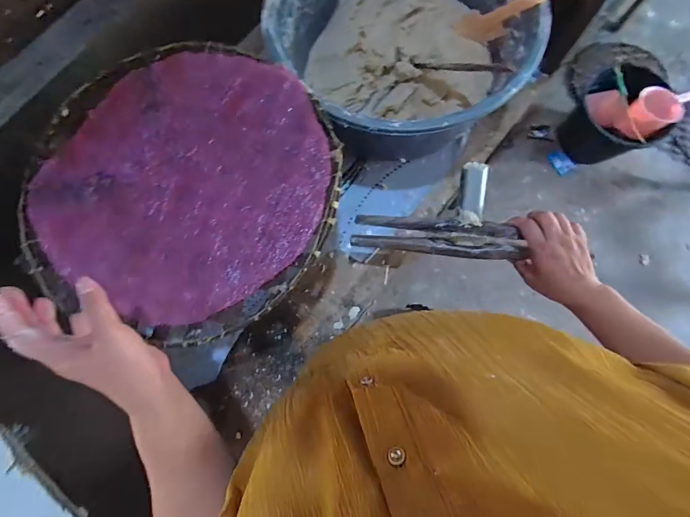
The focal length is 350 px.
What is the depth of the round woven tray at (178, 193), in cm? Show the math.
Endpoints: (19, 197), (339, 197)
True span: about 39.3 cm
Span in pixels = 339 - 19 = 320 px
Distance from the camera = focal length * true span / span in pixels = 350 * 39.3 / 320 = 43.0 cm
